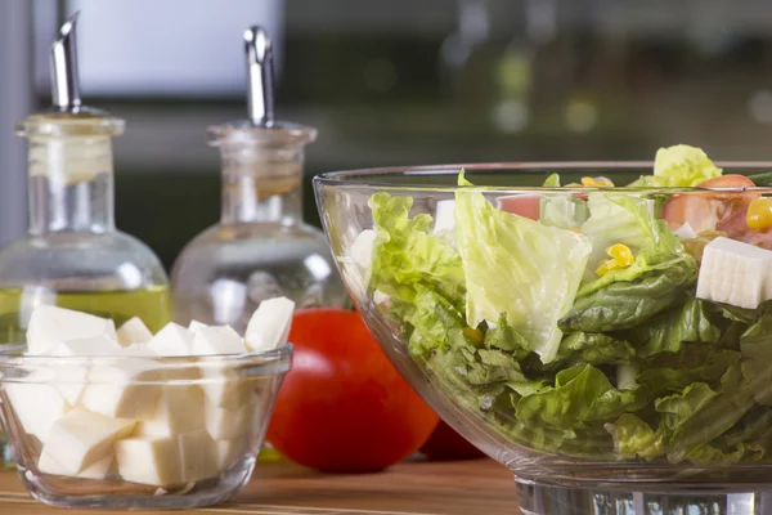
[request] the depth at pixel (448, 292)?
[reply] 0.722 m.
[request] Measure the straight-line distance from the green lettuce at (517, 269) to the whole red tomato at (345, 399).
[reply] 0.212 m.
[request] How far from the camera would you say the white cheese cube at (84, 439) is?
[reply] 0.760 m.
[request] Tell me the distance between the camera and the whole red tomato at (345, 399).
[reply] 0.896 m.
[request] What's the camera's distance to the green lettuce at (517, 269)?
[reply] 0.703 m.
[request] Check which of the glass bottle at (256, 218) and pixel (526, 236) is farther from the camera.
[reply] The glass bottle at (256, 218).
